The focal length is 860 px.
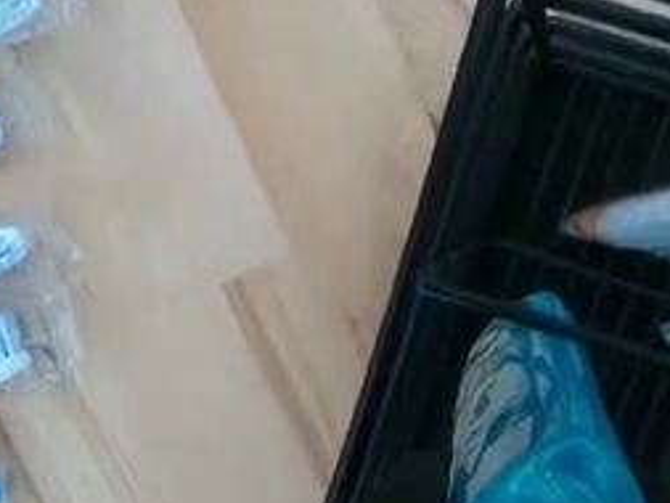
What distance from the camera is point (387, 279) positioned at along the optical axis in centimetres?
20.9

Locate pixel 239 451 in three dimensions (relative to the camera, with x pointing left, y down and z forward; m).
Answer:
(0.024, 0.052, 0.223)

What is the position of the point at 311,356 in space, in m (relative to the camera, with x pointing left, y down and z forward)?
(0.005, 0.026, 0.215)

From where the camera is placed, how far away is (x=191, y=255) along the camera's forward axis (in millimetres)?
222

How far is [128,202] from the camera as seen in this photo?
8.89 inches

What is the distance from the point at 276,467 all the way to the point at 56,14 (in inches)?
4.89

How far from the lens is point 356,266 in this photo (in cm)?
21.1

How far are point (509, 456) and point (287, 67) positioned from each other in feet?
0.468

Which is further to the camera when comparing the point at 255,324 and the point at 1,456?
the point at 1,456

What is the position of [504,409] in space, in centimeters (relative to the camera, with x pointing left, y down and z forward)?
(-2.1, 1.9, 10.2)

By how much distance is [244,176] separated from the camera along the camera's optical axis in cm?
21.6

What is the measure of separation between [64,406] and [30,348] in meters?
0.018

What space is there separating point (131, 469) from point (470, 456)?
0.158 m

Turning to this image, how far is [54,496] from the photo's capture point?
0.786ft

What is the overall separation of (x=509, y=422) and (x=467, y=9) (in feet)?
0.414

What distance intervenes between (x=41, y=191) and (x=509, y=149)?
0.122 meters

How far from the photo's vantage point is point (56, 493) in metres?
0.239

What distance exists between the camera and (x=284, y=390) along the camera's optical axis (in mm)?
218

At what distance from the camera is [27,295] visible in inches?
9.29

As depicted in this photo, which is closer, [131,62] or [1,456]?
[131,62]
